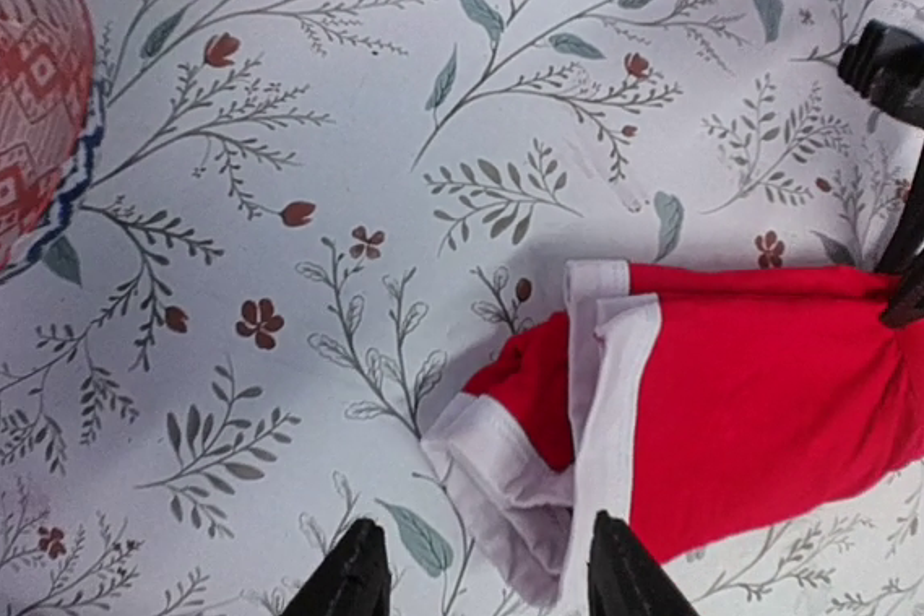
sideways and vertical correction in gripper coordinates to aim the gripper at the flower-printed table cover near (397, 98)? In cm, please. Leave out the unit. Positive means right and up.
(-3.4, 5.8)
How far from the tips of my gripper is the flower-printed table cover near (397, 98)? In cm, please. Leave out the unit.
15.3
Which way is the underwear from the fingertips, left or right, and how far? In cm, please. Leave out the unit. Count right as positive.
7.1
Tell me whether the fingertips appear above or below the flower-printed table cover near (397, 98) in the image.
below
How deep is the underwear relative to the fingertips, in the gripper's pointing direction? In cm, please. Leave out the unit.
7.4
